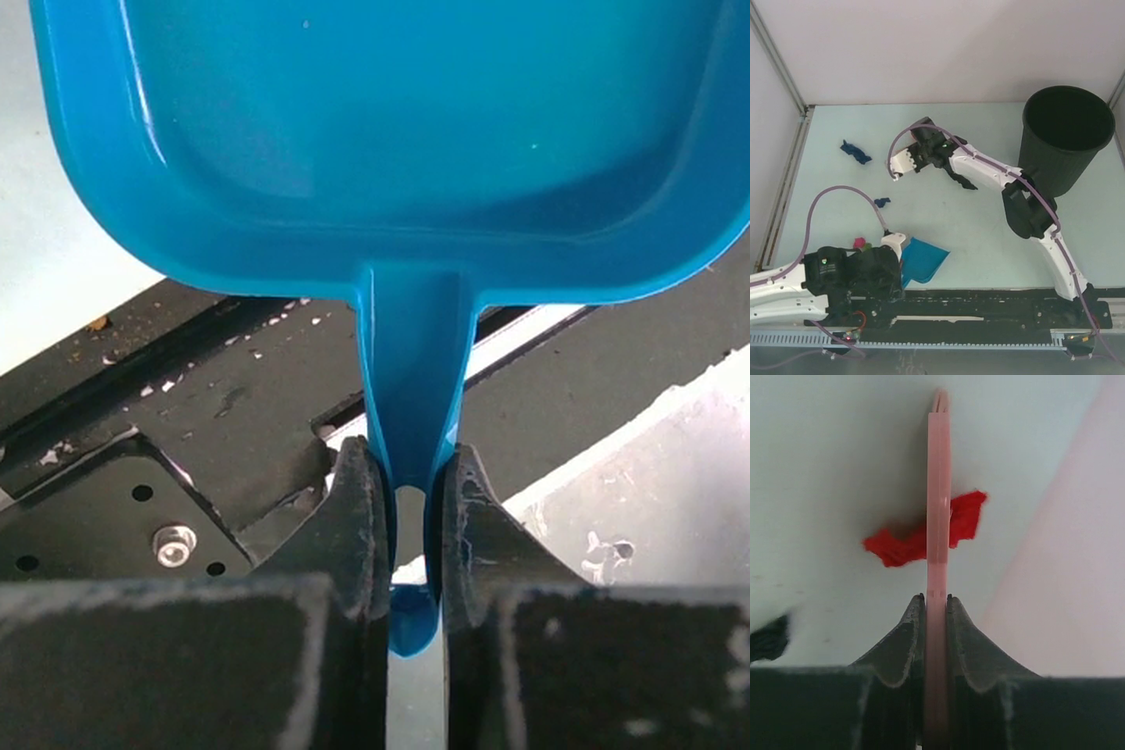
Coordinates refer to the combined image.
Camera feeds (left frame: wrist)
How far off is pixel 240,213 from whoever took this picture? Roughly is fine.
Roughly 13 cm
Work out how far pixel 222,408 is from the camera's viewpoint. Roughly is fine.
Roughly 22 cm
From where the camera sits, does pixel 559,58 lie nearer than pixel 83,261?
Yes
